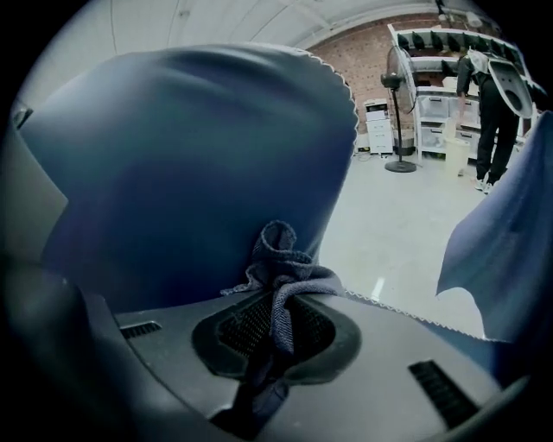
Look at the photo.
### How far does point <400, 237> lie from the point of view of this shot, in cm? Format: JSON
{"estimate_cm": 65.9}

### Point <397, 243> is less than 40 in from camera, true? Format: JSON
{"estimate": true}

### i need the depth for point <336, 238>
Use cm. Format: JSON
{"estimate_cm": 89.3}

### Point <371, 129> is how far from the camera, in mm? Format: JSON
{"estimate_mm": 1648}

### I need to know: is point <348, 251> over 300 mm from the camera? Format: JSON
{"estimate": true}

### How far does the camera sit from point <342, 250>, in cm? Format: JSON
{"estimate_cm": 79.5}

